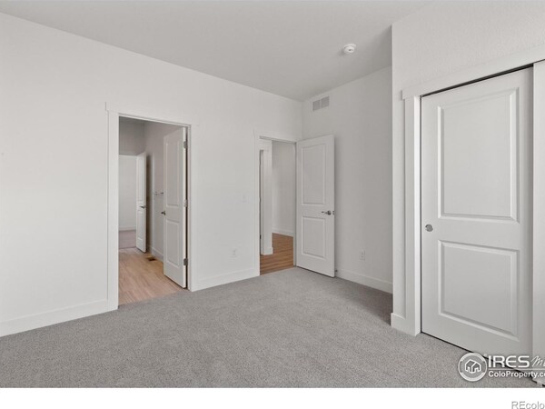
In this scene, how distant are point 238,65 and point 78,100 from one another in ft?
5.61

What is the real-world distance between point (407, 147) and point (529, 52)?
2.96 feet

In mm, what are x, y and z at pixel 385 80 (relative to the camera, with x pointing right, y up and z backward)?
(1369, 1496, -3213)

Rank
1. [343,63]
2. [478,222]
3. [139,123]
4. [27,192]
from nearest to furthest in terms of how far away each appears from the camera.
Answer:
[478,222]
[27,192]
[343,63]
[139,123]

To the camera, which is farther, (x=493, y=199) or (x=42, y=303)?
(x=42, y=303)

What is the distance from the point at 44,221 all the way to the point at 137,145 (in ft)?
12.0

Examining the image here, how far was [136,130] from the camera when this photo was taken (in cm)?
575

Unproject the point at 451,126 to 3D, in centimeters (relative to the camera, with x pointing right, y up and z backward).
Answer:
(139, 60, -205)

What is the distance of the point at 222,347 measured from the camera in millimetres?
2082

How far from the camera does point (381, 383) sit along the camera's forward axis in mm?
1645

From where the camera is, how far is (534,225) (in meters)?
1.64

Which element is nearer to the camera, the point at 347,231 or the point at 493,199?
the point at 493,199

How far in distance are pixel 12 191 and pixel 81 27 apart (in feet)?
5.21

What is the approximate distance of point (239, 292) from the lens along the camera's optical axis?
10.8 feet

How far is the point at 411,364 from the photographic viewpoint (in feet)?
5.96

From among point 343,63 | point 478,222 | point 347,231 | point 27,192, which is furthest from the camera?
point 347,231

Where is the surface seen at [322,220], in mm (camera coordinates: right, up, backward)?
(744, -238, -3994)

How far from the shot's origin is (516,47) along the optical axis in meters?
1.71

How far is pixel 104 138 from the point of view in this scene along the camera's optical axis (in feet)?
9.11

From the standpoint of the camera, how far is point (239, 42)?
2.72 metres

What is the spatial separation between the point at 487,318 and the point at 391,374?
0.84 m

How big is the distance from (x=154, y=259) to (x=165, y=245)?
1219mm

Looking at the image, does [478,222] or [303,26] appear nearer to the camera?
[478,222]
